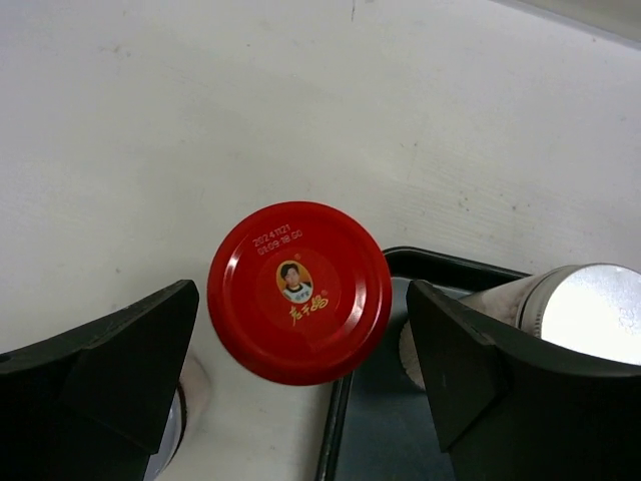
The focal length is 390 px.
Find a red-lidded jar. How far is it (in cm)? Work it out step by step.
Position in the image: (298, 286)
Endpoints: (207, 293), (391, 293)
Size in the image = 391 - 207 = 184 px
Physical size ~ 6.5 cm
Distance from the camera = focal length * physical size / size in the image = 390 * 6.5 / 184 = 13.8 cm
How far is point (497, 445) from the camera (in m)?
0.078
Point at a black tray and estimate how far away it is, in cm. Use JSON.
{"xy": [379, 436], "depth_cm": 25.2}
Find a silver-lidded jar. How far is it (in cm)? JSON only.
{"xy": [582, 308], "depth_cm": 13.1}
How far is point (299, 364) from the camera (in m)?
0.131
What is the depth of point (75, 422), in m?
0.076
